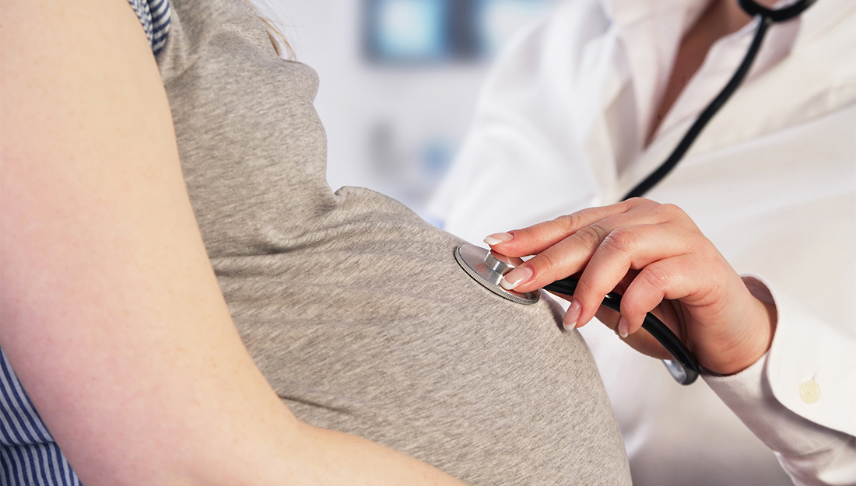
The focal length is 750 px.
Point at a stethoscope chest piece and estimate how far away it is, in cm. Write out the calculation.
Pixel: (492, 271)
Edge pixels: (457, 247), (537, 301)
Apparent size = √((537 - 457)² + (301 - 247)²) = 97 px
Actual size ≈ 4.5 cm
Distance from the camera = focal length · actual size / apparent size = 750 · 4.5 / 97 = 34.8 cm
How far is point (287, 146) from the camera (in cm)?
31.2
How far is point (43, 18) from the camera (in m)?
0.239
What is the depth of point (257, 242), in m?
0.313
